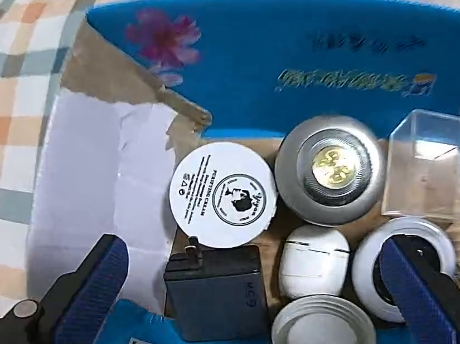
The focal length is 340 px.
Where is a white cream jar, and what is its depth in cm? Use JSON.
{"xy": [222, 202], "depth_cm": 20.3}
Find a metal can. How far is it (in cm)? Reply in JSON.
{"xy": [323, 342], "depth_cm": 17.2}
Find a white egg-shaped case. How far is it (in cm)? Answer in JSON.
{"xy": [314, 261], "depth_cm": 20.9}
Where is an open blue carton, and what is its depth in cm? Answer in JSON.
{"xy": [362, 52], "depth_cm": 18.8}
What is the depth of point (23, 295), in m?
0.228
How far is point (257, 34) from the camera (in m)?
0.184
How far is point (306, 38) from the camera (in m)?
0.184
